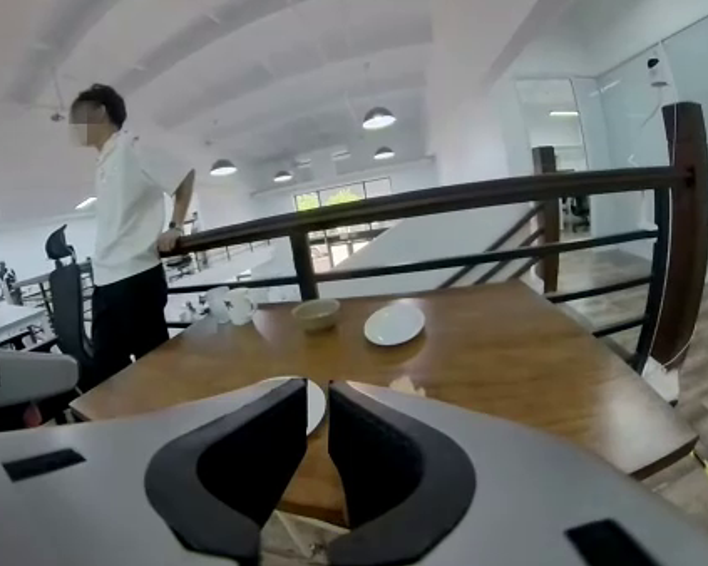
How far from the camera would you say point x=188, y=102 is? Reply in plain English. Answer: It's about 2.88 metres away.
How far from the camera would you say the plate located at x=313, y=407 is? Reply in plain English. Answer: It's about 0.35 metres away.
How far from the camera would you say point x=325, y=193 is? Reply in plain English. Answer: It's about 5.36 metres away.
How far from the camera would you say point x=538, y=169 is? Reply in plain English. Answer: It's about 1.85 metres away.
How far from the camera would you say point x=524, y=290 is? Reply in plain English. Answer: It's about 0.62 metres away.
